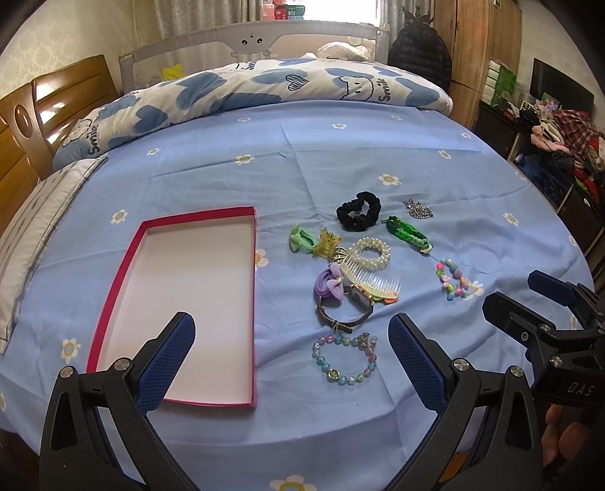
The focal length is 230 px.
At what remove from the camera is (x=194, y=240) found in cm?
35.3

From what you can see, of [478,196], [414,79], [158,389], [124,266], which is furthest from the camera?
[414,79]

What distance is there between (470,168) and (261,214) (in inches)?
24.64

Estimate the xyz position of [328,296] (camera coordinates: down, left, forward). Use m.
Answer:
(0.055, -0.043, 0.266)

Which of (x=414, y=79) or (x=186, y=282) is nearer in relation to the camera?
(x=186, y=282)

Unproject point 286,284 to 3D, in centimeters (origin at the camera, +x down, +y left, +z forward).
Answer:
(4.5, 0.7, 29.5)

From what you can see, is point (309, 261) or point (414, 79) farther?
point (414, 79)

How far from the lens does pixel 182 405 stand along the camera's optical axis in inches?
7.20

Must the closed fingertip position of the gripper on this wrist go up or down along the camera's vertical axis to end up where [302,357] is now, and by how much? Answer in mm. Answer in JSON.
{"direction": "down", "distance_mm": 81}

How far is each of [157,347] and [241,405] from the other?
138 mm

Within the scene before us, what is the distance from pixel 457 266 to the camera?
288mm

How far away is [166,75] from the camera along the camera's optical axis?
1.110 metres

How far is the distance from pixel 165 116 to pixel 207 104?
17.4cm

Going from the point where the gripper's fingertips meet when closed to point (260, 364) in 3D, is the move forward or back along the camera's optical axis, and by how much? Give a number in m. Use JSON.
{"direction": "forward", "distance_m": 0.092}

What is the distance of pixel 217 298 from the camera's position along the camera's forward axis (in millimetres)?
282

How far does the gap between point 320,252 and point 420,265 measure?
0.151 metres

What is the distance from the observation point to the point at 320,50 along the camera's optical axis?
129.7 centimetres

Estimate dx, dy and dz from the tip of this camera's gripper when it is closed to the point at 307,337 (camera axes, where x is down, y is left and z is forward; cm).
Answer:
(6.2, -1.7, 11.0)

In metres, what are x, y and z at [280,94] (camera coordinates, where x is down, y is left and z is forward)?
(-0.597, 0.045, 0.760)

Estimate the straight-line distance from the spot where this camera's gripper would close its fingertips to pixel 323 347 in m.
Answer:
0.132

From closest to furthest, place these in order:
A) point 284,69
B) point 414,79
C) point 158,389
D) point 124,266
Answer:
point 158,389 < point 124,266 < point 284,69 < point 414,79

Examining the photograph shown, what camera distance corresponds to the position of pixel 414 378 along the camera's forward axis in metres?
0.076

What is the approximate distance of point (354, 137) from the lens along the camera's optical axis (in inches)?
23.58

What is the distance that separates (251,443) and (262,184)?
0.424m

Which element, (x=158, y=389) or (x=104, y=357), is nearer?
(x=158, y=389)

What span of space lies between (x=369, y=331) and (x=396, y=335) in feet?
0.518

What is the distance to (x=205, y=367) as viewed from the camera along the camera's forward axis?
0.218 metres
